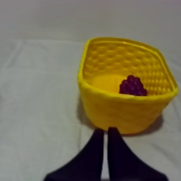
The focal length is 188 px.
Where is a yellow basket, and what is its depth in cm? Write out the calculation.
Pixel: (125, 109)
Opposite edges: (77, 75), (173, 97)
Apparent span = sqrt((173 - 77)**2 + (97 - 75)**2) = 98 px
True span ~ 16.3 cm
Distance from the camera = focal length * true span / apparent span = 188 * 16.3 / 98 = 31.3 cm
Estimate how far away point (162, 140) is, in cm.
35.8
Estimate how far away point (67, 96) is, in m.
0.412
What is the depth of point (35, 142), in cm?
30.3
